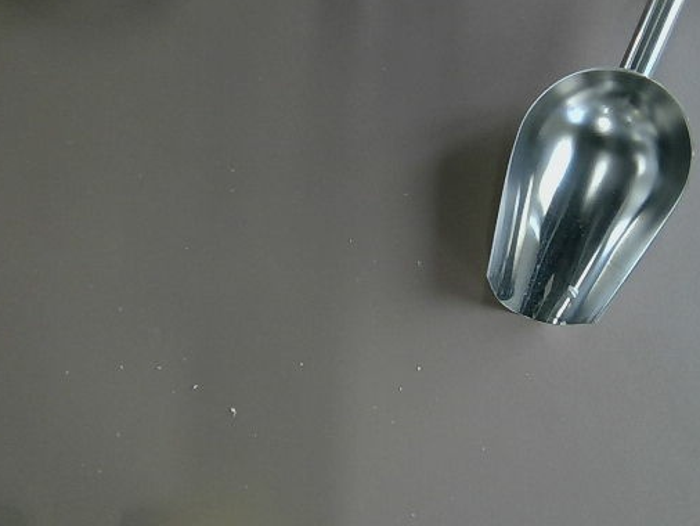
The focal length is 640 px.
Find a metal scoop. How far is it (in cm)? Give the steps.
Position in the image: (598, 169)
Edges: (535, 102), (688, 140)
Apparent size = √((688 − 535)² + (140 − 102)²) = 158 px
Actual size ≈ 8.5 cm
Distance = focal length × actual size / apparent size = 640 × 8.5 / 158 = 34.4 cm
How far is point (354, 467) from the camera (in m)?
0.382
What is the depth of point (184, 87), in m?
0.388
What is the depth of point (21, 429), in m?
0.381
